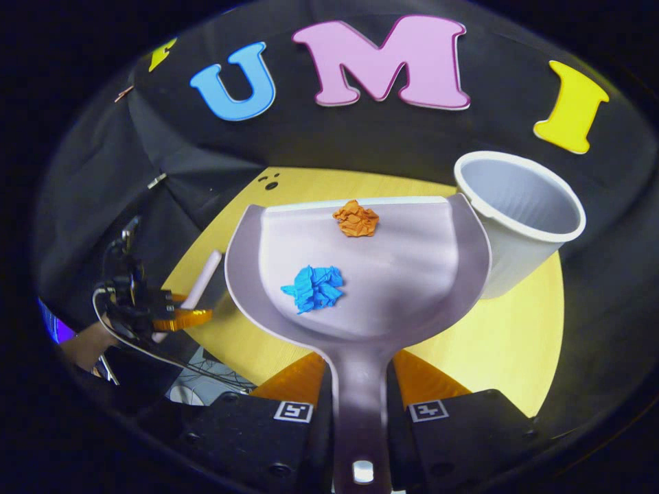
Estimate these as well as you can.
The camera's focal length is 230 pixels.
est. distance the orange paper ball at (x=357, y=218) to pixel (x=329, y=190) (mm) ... 297
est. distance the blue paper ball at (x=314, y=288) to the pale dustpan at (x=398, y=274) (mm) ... 65
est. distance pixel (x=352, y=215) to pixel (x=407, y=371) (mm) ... 138
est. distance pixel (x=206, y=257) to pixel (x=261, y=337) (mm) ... 243
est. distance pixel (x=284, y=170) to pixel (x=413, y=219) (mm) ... 494
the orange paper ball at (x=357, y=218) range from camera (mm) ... 178
